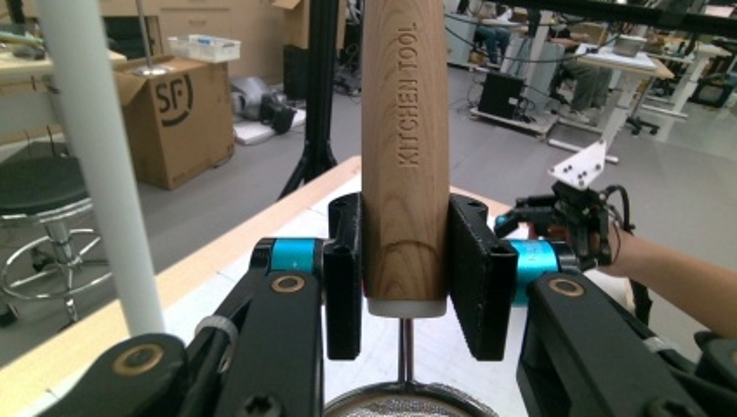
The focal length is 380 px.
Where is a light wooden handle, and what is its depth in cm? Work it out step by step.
Pixel: (405, 73)
Opposite edges: (364, 158), (447, 158)
Apparent size = 447 − 364 = 83 px
Actual size ≈ 2.3 cm
Distance = focal length × actual size ÷ apparent size = 380 × 2.3 ÷ 83 = 10.5 cm
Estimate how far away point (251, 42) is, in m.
3.175
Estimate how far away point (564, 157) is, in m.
3.001
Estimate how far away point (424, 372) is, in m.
0.414
